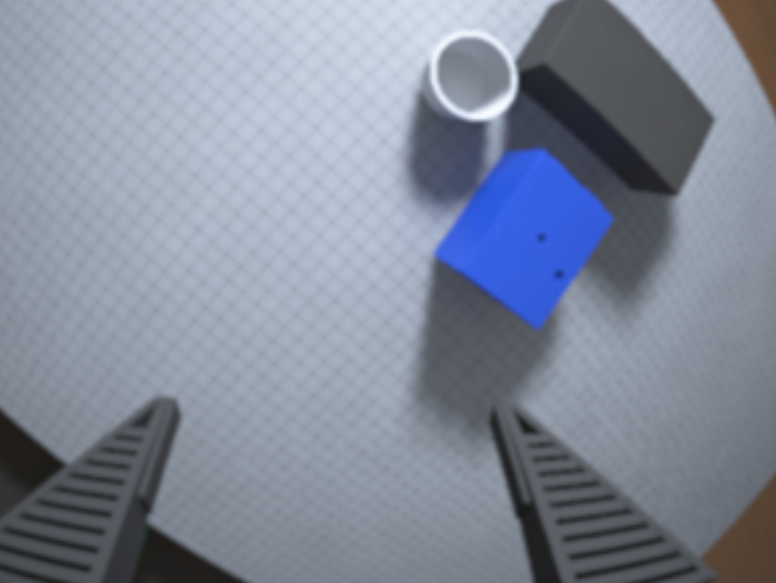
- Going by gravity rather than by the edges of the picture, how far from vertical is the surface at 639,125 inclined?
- 89 degrees
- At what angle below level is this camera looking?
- 72 degrees
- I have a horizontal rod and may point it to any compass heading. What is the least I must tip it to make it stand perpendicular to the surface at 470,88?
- 89 degrees
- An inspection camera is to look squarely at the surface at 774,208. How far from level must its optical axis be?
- 90 degrees
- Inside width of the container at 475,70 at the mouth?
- 5.2 centimeters
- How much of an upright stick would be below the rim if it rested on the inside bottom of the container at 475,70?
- 3.4 centimeters
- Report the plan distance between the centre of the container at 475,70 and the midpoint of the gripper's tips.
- 15.2 centimeters
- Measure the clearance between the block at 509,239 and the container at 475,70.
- 3.0 centimeters
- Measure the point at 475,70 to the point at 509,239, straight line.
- 12.5 centimeters
